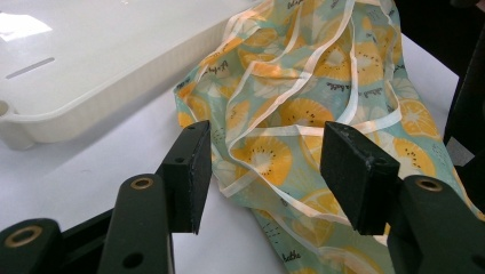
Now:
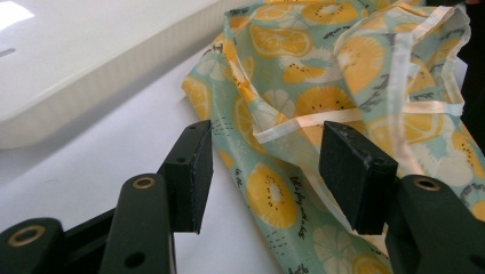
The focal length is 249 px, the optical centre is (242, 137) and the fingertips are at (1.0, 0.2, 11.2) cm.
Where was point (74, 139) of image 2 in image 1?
[104, 136]
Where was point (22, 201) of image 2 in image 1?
[62, 187]
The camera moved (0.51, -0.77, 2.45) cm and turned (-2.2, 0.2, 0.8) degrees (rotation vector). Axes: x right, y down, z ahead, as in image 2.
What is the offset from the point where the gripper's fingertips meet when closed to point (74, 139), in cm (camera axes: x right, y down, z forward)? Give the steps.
In image 1: (104, 136)
Lens distortion: small
Corrected for the turn = (104, 136) rotated by (2.2, -0.2, -0.8) degrees = (103, 128)
Shift in x = 103 - 74 = 29 px
Pixels from centre = 103 - 242 = -139 px
Depth = (focal length * move right - pixels from centre * move ahead) / shift = (249 * 0.51 - (-139) * 2.45) / 29 = (126.99 - (-340.55)) / 29 = 467.54 / 29 = 16.1 cm
Right of the camera ~ -11.0 cm
Down from the camera ~ 0.2 cm
From the fingertips = (right, down, depth) - fingertips = (-11.0, 0.2, 16.1) - (1.0, 0.2, 11.2) = (-12.0, 0.0, 4.9) cm
Between the fingers? no
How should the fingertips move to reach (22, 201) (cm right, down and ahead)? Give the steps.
In image 1: (62, 187)
Lens distortion: small
Corrected for the turn = (62, 187) rotated by (2.2, -0.2, -0.8) degrees = (63, 180)
Shift in x = 63 - 22 = 41 px
Pixels from centre = 63 - 242 = -179 px
Depth = (focal length * move right - pixels from centre * move ahead) / shift = (249 * 0.51 - (-179) * 2.45) / 41 = (126.99 - (-438.55)) / 41 = 565.54 / 41 = 13.8 cm
Right of the camera = (x - centre x) * depth / focal length = (22 - 242) * 13.8 / 249 = -12.2 cm
Down from the camera = (y - centre y) * depth / focal length = (201 - 137) * 13.8 / 249 = 3.5 cm
From the fingertips = (right, down, depth) - fingertips = (-12.2, 3.5, 13.8) - (1.0, 0.2, 11.2) = (-13.2, 3.3, 2.6) cm
Between the fingers? no
